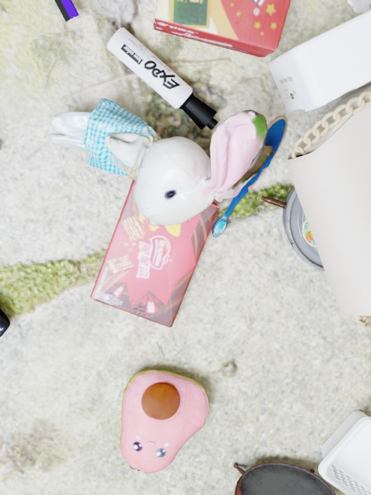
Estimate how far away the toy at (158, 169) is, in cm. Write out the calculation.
Endpoints: (50, 137), (261, 151)
Real span ≈ 18.8 cm
Apparent span = √((261 - 50)² + (151 - 137)²) = 211 px
Focal length ≈ 630 px
Depth = focal length · real span / apparent span = 630 · 18.8 / 211 = 56.1 cm
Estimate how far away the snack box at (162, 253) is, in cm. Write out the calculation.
Endpoints: (214, 204), (168, 327)
Real span ≈ 13.1 cm
Apparent span = √((214 - 168)² + (327 - 204)²) = 131 px
Depth = focal length · real span / apparent span = 630 · 13.1 / 131 = 63.0 cm
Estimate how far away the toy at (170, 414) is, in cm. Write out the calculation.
Endpoints: (158, 369), (158, 472)
Real span ≈ 10.6 cm
Apparent span = 472 - 369 = 103 px
Depth = focal length · real span / apparent span = 630 · 10.6 / 103 = 64.8 cm
